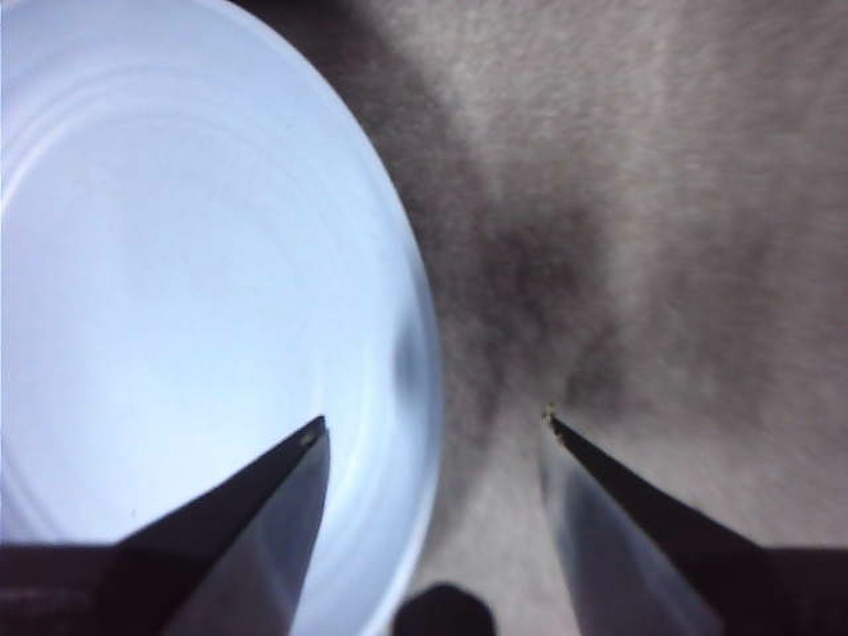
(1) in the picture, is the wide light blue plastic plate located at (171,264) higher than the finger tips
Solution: yes
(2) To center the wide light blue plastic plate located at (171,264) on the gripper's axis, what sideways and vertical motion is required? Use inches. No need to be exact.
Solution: 3 in left, 1 in up
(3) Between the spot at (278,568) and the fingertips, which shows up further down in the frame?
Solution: the spot at (278,568)
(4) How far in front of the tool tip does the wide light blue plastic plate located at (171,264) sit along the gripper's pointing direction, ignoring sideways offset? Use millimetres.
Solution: 60 mm
